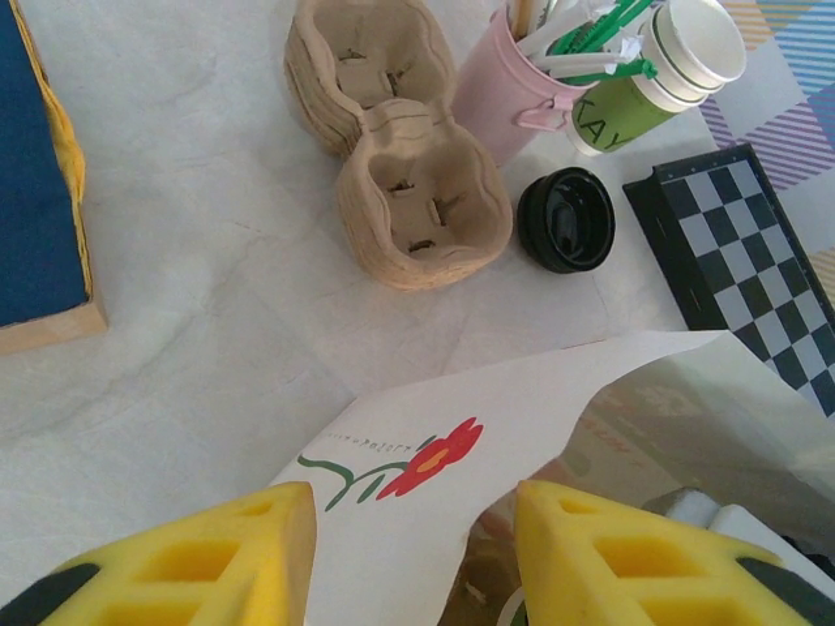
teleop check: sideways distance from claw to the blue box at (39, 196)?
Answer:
Left 20.9 centimeters.
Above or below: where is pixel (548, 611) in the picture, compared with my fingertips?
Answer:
Below.
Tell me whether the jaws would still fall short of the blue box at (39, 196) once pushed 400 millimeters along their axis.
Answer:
No.
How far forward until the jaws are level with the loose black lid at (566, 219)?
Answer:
Approx. 37.9 centimeters.
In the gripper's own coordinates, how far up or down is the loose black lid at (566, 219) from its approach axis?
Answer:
Down 5.2 centimeters.
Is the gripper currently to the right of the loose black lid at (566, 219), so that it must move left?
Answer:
No.
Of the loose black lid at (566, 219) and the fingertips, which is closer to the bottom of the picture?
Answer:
The fingertips.
